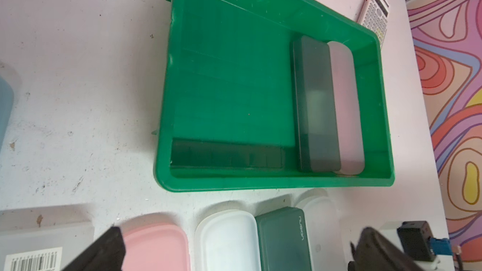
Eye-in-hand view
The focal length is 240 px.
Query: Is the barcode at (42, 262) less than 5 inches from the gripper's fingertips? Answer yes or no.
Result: no
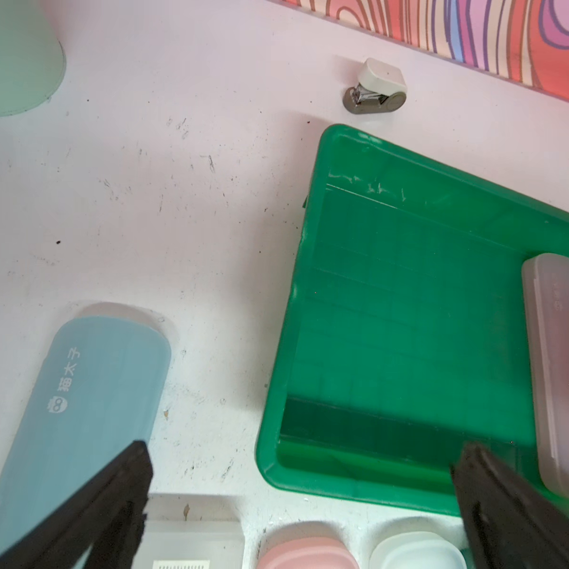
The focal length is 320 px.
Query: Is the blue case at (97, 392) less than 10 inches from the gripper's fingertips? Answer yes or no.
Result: yes
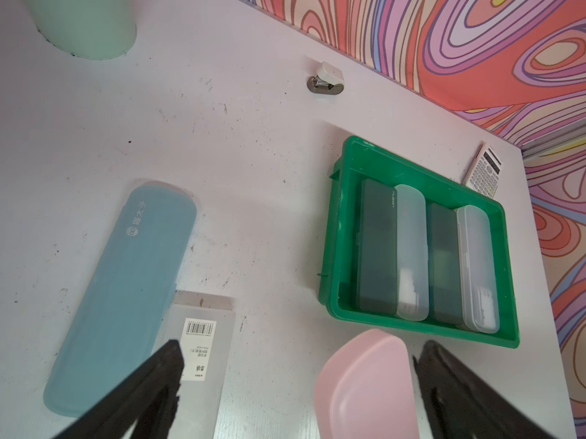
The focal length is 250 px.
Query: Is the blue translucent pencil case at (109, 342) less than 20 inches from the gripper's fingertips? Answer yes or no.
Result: yes
